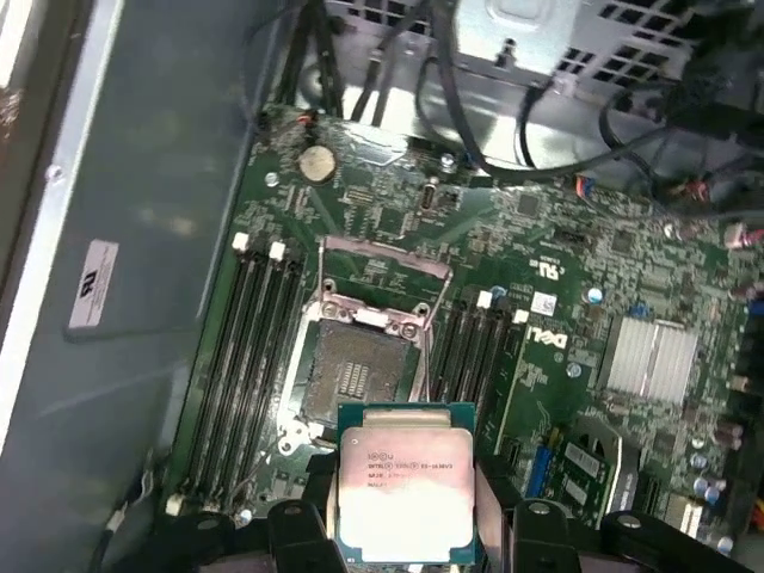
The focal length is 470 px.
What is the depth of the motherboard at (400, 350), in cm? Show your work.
Real size ≈ 31.7 cm
Opposite edges: (209, 306), (747, 430)
Apparent size = √((747 - 209)² + (430 - 306)²) = 552 px
Distance from the camera = focal length × real size / apparent size = 470 × 31.7 / 552 = 27.0 cm
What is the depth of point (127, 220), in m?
0.171
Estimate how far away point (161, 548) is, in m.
0.092
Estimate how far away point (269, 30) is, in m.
0.254
